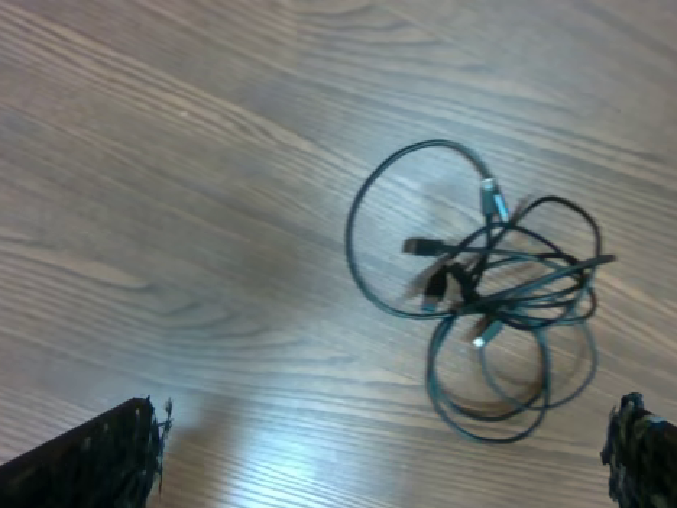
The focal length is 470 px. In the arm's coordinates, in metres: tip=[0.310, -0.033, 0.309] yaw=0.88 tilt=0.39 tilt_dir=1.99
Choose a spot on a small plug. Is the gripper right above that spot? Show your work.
Small plug: pixel (415, 246)
Where the gripper would land: (324, 258)
Gap right in the picture ≈ 0.081 m
Gap up in the picture ≈ 0.010 m
Picture right, in the arm's axes = (cos(yaw), sin(yaw)) = (cos(0.88), sin(0.88)) = (0.637, 0.771)
Picture up, in the arm's axes = (-sin(yaw), cos(yaw)) = (-0.771, 0.637)
Move = gap right × picture right + gap up × picture up = 0.081 × (0.637, 0.771) + 0.010 × (-0.771, 0.637) = (0.044, 0.069) m
Goal = tip + move = (0.310, -0.033) + (0.044, 0.069) = (0.354, 0.036) m
Length of the move = √(0.044² + 0.069²) = 0.082 m
Lined up (within 0.02 m)? 0.082 ≥ 0.02, so no
